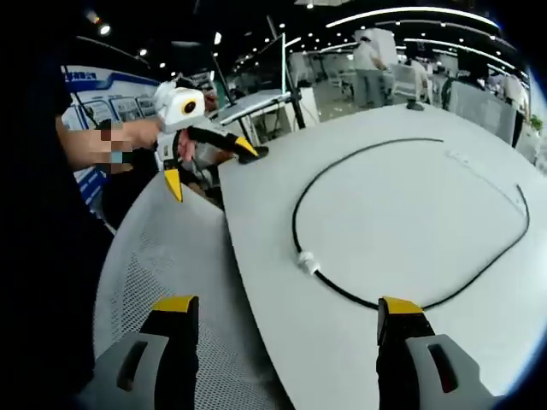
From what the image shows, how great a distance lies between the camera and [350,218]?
270 millimetres

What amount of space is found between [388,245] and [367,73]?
3.71 metres

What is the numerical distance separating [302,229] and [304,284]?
3.65 inches

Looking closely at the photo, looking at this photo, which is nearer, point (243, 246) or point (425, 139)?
point (243, 246)

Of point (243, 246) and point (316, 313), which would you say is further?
point (243, 246)

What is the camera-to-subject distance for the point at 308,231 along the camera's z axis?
0.904ft

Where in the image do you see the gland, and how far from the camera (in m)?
[307,260], 0.229 m

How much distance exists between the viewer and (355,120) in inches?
22.03

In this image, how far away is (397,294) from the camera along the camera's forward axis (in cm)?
16.8

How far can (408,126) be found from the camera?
45.5cm

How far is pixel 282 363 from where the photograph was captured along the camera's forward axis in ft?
0.49

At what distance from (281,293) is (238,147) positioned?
245 mm

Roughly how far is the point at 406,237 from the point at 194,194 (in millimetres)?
384

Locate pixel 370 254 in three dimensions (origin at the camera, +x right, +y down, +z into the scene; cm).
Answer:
(12.0, 5.6, 21.8)

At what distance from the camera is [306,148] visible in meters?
0.47

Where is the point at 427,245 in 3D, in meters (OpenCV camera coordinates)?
(0.208, 0.047, 0.193)

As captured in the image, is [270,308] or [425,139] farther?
[425,139]

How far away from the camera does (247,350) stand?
17.8 centimetres
